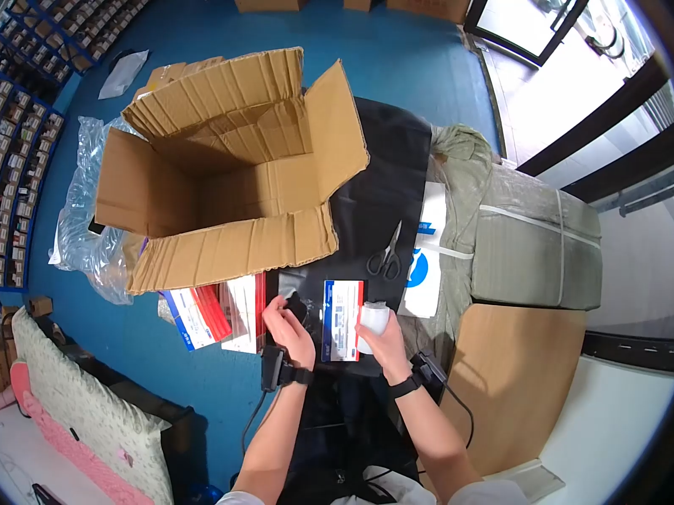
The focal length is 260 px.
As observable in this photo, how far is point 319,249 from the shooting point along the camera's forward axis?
9.59 inches

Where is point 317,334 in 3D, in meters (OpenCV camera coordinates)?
(-0.034, 0.153, 0.463)

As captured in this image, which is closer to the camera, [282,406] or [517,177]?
[282,406]

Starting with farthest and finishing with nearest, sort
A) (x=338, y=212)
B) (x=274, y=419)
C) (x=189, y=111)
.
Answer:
(x=338, y=212), (x=274, y=419), (x=189, y=111)

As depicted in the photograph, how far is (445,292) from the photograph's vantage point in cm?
50.4

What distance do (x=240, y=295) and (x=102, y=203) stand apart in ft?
0.91

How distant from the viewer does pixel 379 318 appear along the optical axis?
1.441 feet

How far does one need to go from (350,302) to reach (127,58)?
2.53 metres

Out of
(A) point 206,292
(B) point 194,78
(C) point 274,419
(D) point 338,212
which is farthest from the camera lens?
(D) point 338,212

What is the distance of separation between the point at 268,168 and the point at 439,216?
369 millimetres

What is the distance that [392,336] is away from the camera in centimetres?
42.2

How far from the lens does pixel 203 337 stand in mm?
366

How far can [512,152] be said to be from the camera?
127.1 centimetres

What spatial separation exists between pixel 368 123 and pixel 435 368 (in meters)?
0.49

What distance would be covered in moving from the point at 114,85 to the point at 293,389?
246.6cm

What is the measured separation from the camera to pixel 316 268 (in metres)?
0.49

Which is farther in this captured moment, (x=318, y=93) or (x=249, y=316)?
(x=249, y=316)

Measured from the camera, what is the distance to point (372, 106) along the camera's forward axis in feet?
1.71

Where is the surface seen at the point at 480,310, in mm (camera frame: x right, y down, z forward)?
(306, 124, 478)

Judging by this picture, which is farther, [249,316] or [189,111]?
[249,316]

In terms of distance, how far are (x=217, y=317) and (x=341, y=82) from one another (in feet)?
1.30

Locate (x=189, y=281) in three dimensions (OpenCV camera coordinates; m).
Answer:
(-0.160, 0.034, 0.249)

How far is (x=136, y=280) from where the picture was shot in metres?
0.26
